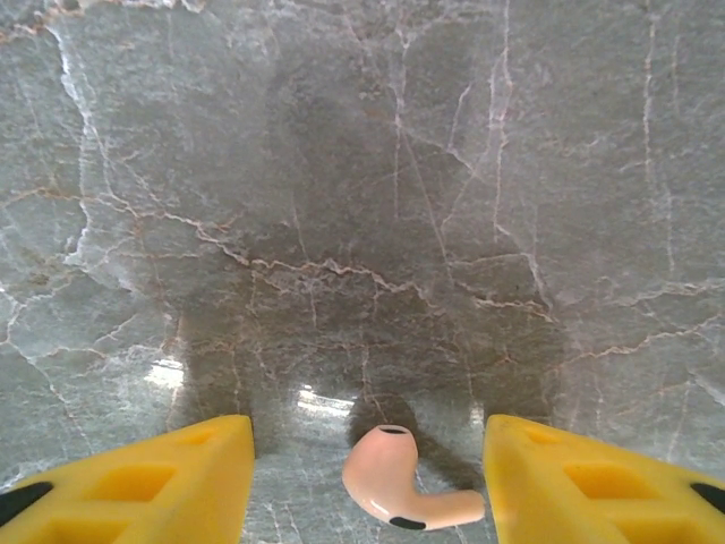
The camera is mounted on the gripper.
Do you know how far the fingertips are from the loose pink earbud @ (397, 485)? I'd put it at 1.2 cm.
